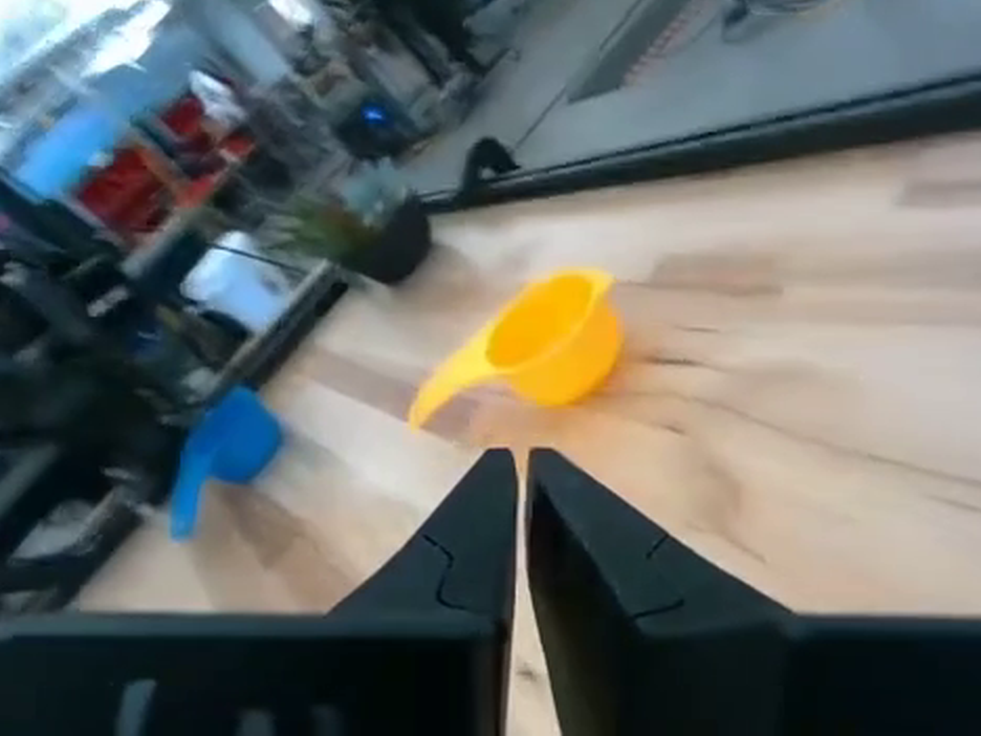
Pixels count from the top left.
* **L/R of the yellow cup seen at (548,370) w.r.t. gripper:** right
* **the yellow cup seen at (548,370) camera distance (cm):** 34.1
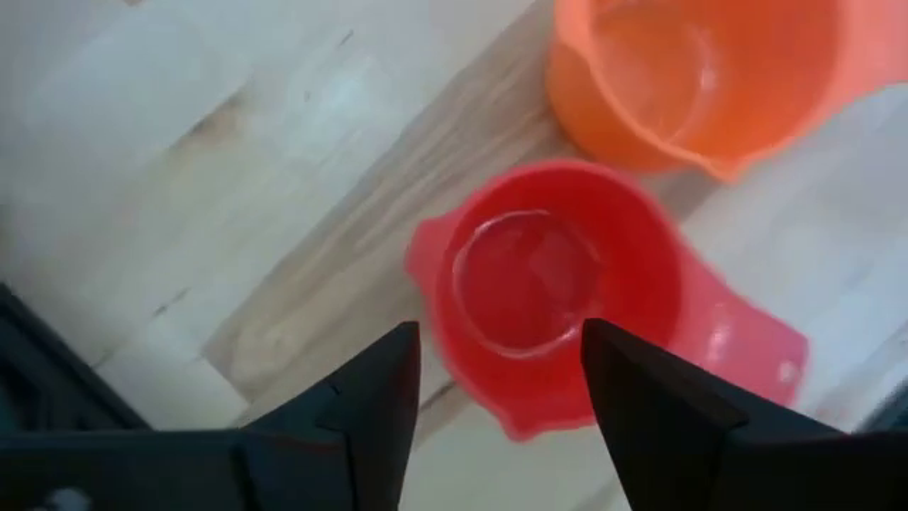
* **L/R of the orange-yellow measuring cup seen at (695,80) w.r.t. gripper:** right
* **the orange-yellow measuring cup seen at (695,80) camera distance (cm):** 18.9
